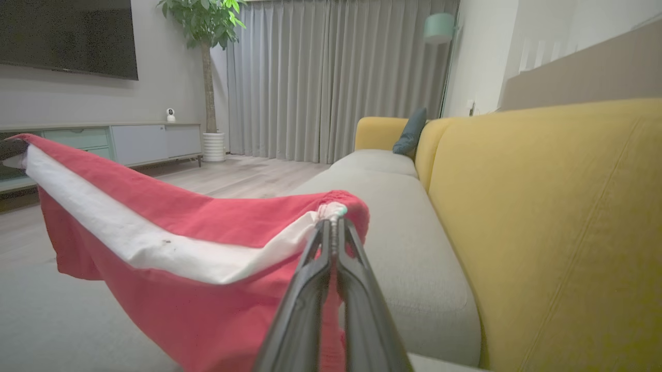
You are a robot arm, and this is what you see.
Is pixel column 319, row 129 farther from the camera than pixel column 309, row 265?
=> Yes.
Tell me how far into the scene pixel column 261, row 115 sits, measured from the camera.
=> Approximately 12.5 ft.
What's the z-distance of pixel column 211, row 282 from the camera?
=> Approximately 0.5 ft.
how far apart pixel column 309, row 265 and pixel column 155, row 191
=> Approximately 0.5 ft.
